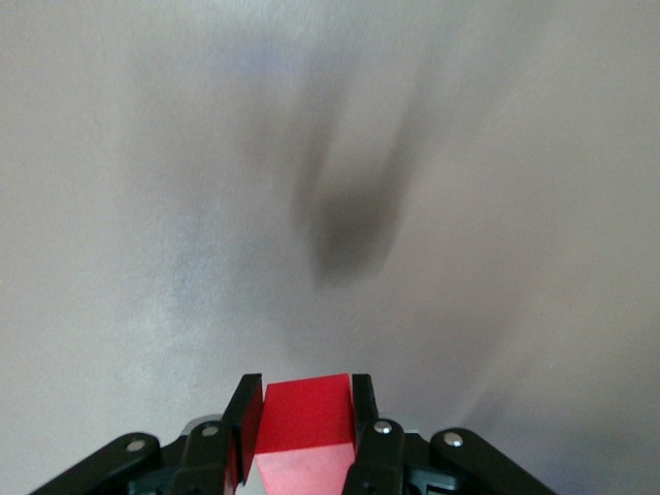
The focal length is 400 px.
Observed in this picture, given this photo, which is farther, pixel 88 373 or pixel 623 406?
pixel 623 406

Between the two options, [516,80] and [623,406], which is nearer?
[516,80]

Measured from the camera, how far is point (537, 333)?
10.38 inches

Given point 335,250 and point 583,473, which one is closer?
point 335,250

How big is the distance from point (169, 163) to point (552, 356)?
0.890 feet

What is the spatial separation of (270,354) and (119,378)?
0.092 meters

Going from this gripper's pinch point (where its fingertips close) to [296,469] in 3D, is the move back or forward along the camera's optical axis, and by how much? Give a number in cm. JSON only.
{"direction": "back", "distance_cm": 2.8}

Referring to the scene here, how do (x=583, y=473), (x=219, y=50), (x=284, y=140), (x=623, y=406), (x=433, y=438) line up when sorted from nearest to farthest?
1. (x=433, y=438)
2. (x=219, y=50)
3. (x=284, y=140)
4. (x=623, y=406)
5. (x=583, y=473)

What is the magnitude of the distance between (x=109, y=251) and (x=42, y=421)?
134 millimetres

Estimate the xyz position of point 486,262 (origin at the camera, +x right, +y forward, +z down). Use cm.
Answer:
(9.0, 23.3, 0.8)

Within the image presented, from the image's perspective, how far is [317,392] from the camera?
157 millimetres

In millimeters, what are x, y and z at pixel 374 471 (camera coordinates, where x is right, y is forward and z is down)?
(10, 90, 50)

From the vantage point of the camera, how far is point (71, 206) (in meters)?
0.189

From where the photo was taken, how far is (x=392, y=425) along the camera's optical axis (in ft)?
0.381

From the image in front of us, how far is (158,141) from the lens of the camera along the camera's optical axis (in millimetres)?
181

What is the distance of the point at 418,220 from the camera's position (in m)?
0.215

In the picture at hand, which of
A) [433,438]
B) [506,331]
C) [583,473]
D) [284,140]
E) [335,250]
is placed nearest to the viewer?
[433,438]

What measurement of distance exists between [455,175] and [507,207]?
3.8cm

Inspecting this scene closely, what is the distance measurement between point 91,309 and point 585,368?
32.6cm

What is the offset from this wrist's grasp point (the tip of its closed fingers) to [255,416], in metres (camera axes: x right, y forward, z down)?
(-0.017, -0.019, 0.001)

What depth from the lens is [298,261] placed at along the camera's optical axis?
217 mm

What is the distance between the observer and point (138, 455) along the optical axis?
0.104m

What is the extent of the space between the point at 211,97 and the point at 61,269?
0.391 ft

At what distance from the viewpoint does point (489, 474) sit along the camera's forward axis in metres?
0.093

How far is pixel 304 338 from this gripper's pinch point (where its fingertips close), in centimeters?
7.8

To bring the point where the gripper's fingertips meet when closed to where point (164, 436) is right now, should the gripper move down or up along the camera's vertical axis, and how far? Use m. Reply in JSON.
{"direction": "down", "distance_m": 0.066}

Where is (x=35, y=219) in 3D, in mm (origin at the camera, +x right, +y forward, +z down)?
(-143, 190, -14)
